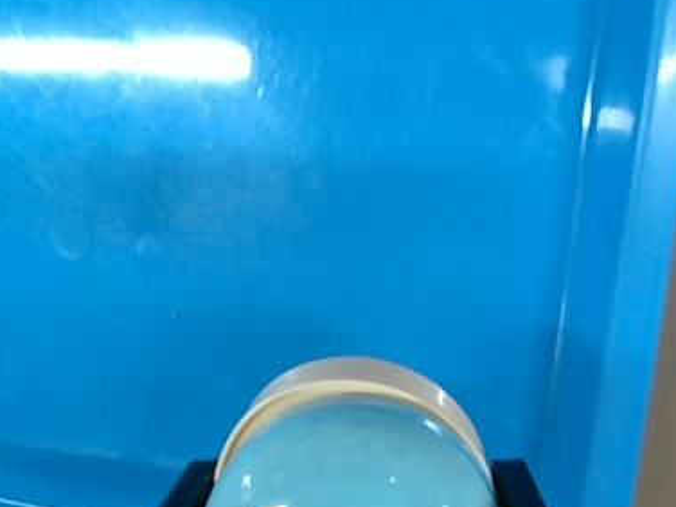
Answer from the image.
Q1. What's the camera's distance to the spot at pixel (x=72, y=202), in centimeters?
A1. 25.5 cm.

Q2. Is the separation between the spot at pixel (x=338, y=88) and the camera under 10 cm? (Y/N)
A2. N.

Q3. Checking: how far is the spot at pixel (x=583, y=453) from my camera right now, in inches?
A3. 7.8 in.

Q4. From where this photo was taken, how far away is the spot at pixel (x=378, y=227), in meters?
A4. 0.228 m.

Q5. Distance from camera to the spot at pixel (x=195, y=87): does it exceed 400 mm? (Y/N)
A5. N.

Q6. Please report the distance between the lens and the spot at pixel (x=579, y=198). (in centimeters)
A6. 20.9 cm.

